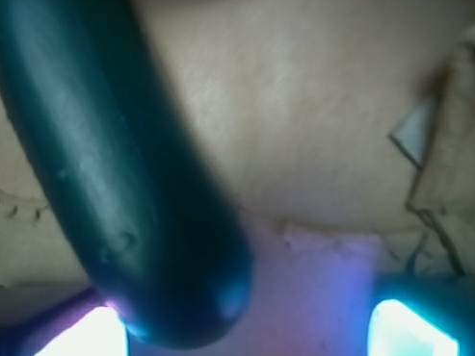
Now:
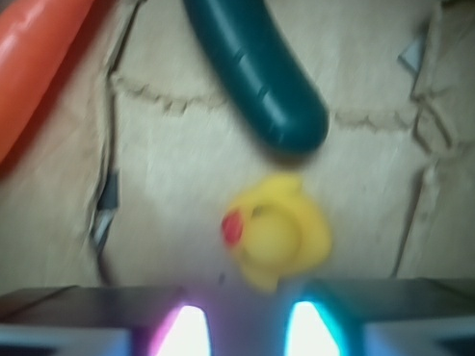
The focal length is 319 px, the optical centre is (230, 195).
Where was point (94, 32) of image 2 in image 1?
out of view
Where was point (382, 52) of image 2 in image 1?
[362, 127]
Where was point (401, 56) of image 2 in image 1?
[393, 135]
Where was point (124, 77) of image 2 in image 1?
out of view
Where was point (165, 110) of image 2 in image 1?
[8, 218]
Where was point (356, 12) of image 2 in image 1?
[319, 55]
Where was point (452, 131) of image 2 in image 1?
[473, 266]
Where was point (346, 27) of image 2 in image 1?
[299, 82]
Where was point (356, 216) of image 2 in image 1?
out of view
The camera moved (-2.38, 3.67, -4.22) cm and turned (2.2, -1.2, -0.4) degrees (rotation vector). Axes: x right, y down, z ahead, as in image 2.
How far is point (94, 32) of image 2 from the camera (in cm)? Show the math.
Match in image 1: out of view, so can't triangulate
Depth ≈ 10.9 cm
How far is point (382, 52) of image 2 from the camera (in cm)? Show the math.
Match in image 1: (362, 127)
Lens distortion: too large to triangulate
Depth ≈ 10.2 cm
